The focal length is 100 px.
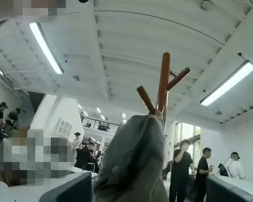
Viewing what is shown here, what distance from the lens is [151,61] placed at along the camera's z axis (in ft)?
5.88

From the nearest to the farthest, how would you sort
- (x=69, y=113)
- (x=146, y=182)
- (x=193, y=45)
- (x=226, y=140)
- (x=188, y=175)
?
(x=146, y=182) < (x=193, y=45) < (x=188, y=175) < (x=226, y=140) < (x=69, y=113)

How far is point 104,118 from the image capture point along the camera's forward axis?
581.8 centimetres

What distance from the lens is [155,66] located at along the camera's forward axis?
1856 millimetres

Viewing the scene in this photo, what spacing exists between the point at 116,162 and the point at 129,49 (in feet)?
6.08

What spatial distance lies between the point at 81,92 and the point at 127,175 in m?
3.33

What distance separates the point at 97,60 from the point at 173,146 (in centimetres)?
572.8

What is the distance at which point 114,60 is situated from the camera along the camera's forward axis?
200.3cm

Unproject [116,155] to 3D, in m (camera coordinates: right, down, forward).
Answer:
(-0.019, 0.094, 0.163)

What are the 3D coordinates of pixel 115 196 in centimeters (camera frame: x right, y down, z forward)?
(-2.5, 15.4, 12.4)

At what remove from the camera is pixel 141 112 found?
282.0 cm

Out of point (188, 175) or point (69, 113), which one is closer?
point (188, 175)

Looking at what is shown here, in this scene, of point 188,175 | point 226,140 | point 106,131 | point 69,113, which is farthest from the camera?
point 106,131

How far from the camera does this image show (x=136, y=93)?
2699 mm

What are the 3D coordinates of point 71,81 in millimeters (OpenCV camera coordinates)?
(-1596, -600, 2959)

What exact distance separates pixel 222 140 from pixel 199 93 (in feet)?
7.03

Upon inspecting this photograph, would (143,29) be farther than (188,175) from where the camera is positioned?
No

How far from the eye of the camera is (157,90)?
93.38 inches

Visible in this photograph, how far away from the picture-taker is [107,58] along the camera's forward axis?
6.586ft

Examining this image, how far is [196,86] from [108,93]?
6.992 ft

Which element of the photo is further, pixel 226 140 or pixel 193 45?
pixel 226 140

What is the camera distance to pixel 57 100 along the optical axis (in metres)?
3.02

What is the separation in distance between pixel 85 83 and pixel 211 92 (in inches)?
118.17
